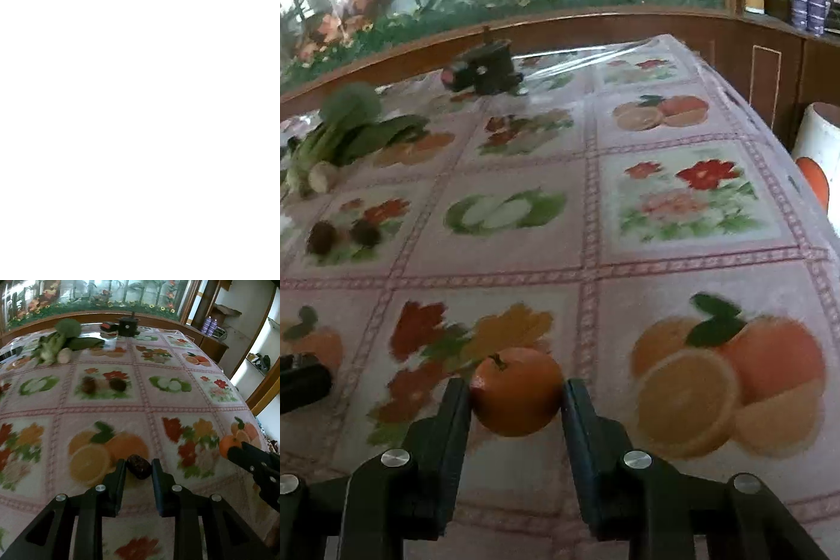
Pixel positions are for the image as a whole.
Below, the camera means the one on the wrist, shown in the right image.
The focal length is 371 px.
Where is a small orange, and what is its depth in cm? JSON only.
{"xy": [516, 390], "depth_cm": 11.2}
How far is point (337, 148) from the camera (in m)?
0.376
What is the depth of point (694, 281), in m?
0.163
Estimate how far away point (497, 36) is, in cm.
96.6
